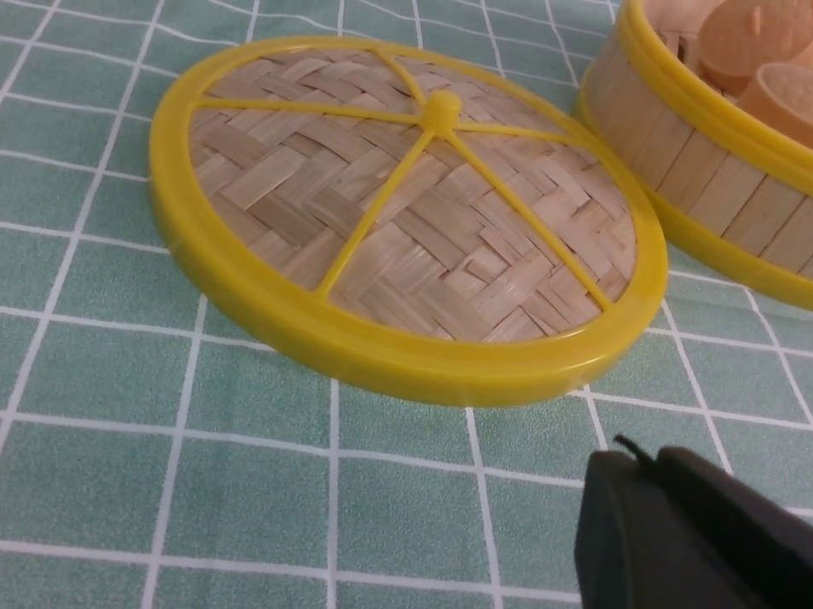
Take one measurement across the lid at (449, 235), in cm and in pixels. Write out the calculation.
True span ≈ 20.4 cm
Endpoints: (150, 147), (660, 298)
Span in pixels = sqrt((660 - 150)^2 + (298 - 147)^2) = 532 px
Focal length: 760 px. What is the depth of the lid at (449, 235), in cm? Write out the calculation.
Depth = focal length * true span / span in pixels = 760 * 20.4 / 532 = 29.1 cm
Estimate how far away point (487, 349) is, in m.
0.255
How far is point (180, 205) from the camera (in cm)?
27.0
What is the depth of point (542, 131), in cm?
35.5
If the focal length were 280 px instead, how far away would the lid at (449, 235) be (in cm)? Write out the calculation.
Depth = focal length * true span / span in pixels = 280 * 20.4 / 532 = 10.7 cm
